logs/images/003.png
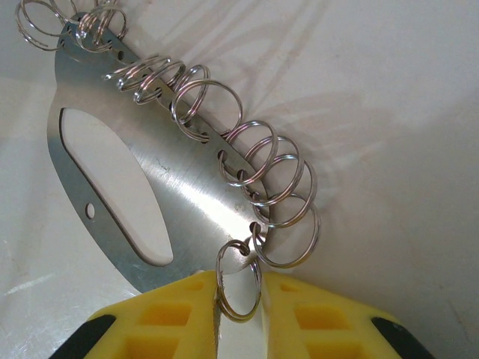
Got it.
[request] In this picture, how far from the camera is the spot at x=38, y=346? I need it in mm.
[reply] 173 mm
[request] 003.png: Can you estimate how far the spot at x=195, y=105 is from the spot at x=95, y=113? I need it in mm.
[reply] 62 mm
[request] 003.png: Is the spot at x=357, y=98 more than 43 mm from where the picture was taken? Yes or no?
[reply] yes
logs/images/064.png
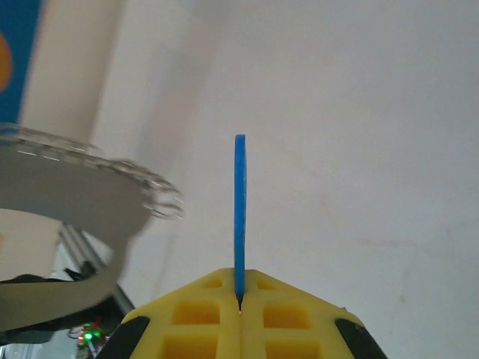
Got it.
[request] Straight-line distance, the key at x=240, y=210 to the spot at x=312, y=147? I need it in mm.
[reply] 184 mm
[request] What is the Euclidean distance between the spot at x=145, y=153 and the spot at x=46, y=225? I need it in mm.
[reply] 423 mm
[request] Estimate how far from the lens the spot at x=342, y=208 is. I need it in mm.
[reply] 221 mm
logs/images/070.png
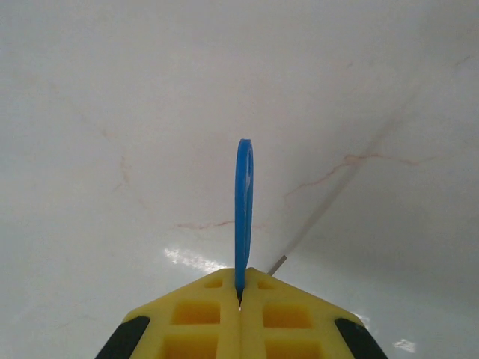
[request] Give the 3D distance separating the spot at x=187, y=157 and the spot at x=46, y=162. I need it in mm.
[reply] 97 mm
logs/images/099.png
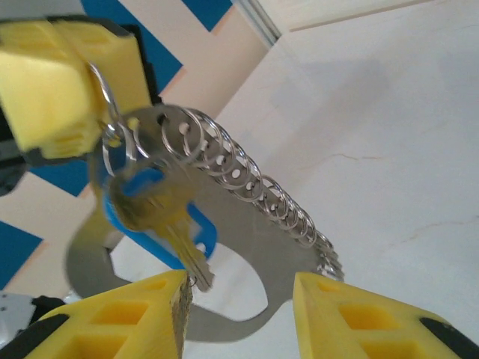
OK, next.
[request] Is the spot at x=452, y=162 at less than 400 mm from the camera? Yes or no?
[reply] yes
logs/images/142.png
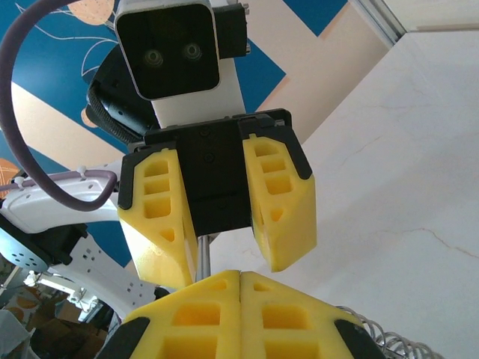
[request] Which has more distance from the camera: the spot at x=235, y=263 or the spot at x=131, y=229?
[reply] the spot at x=235, y=263
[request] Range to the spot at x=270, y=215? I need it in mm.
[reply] 109 mm
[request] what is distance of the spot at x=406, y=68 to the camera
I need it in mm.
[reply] 568 mm
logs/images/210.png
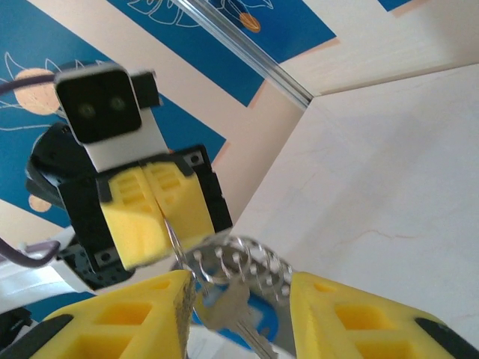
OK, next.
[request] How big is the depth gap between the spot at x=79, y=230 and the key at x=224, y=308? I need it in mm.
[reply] 54 mm
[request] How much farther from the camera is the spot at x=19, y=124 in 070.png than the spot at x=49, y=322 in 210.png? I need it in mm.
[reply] 115 mm
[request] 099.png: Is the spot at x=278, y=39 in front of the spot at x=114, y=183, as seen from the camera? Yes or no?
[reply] no
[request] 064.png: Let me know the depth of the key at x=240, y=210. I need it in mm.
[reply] 77 mm
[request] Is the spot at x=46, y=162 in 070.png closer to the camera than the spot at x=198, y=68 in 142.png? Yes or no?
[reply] no
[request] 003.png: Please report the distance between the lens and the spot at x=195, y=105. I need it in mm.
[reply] 108 mm
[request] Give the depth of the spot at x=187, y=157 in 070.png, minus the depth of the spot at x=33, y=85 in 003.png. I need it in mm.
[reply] -33 mm
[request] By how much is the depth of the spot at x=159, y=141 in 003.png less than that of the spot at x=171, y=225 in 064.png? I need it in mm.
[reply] 265 mm
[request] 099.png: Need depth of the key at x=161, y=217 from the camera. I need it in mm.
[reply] 110 mm
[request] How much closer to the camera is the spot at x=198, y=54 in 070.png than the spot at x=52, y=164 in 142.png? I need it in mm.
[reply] 622 mm
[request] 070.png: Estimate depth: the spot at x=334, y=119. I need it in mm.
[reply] 113 mm
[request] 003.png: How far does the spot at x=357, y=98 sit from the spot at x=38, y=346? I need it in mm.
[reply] 215 mm
